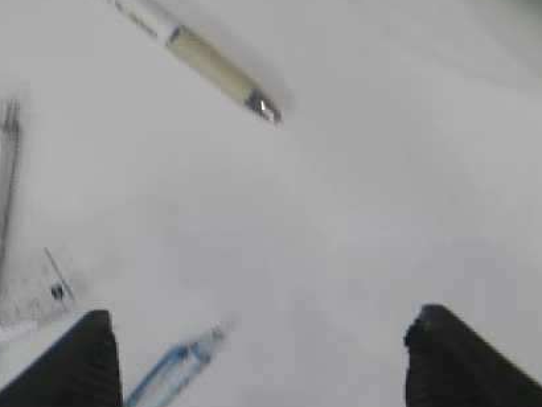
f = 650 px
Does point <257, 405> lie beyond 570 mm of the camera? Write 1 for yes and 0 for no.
0
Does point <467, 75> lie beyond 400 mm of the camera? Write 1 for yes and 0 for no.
0
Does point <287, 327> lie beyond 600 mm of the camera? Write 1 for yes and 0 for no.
0
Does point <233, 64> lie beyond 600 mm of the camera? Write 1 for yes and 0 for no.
0
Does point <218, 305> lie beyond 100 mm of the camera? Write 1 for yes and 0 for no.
1
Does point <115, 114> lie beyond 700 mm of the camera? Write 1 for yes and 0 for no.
0
